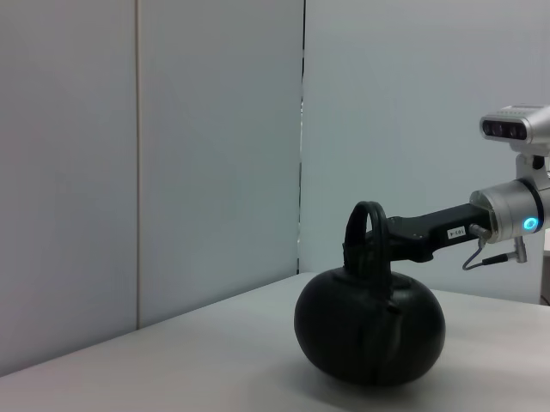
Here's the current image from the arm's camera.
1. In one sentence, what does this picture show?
A robot arm reaches in from the right with its gripper at the handle of a rounded teapot on a table.
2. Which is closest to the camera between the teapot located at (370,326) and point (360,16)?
The teapot located at (370,326)
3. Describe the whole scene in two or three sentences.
A dark, round teapot with an upright handle sits on a pale surface in front of plain, light panels. A robot arm with a camera mounted on it comes in from the right, and its black gripper is at the teapot's handle. The rest of the surface is mostly empty.
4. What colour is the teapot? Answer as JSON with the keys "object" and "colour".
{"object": "teapot", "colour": "black"}
